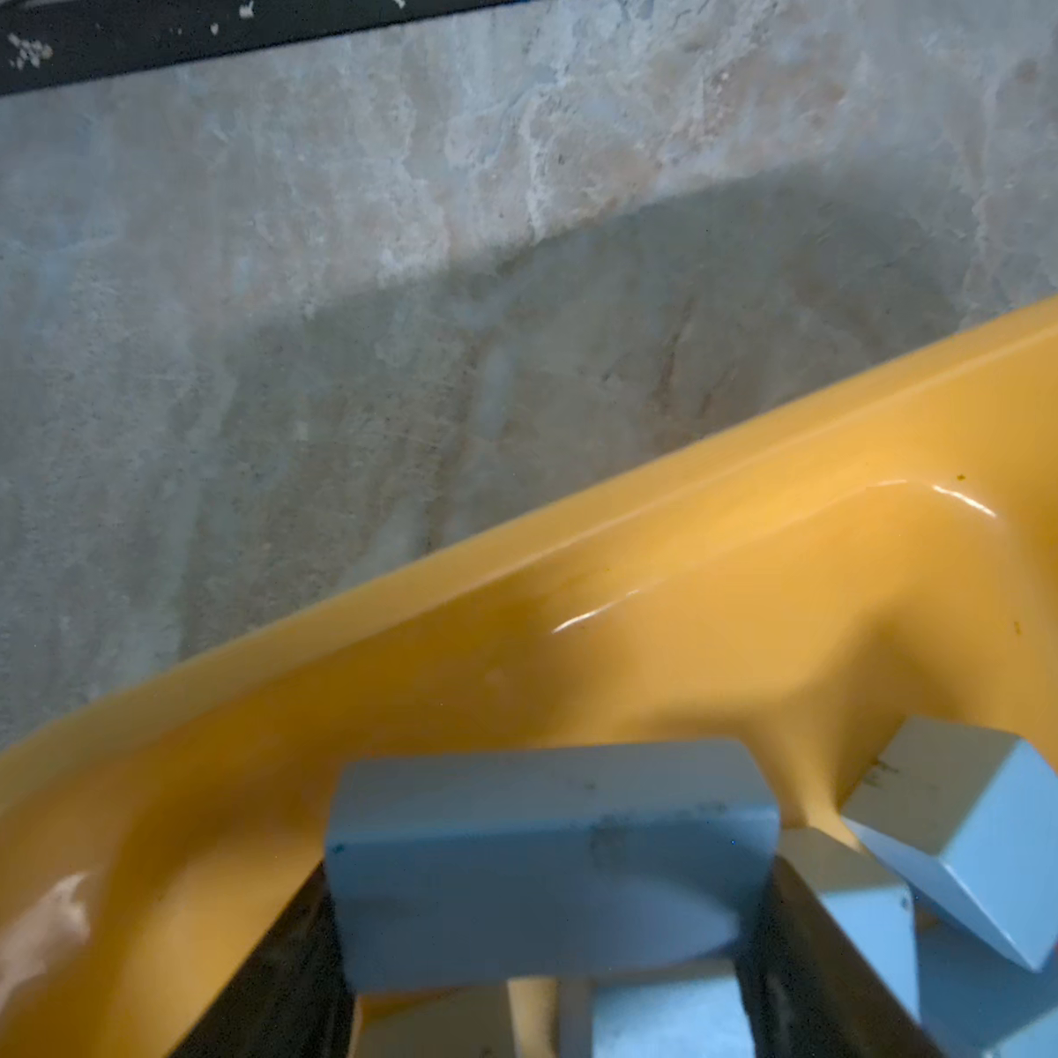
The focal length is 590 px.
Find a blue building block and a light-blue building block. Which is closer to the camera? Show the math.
Blue building block: at (582, 861), depth ≈ 8.1 cm
Light-blue building block: at (964, 809), depth ≈ 11.8 cm
Comparison: 8.1 < 11.8
Closer to the camera: blue building block
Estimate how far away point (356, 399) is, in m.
0.14
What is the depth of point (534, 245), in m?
0.15
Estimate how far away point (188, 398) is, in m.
0.14
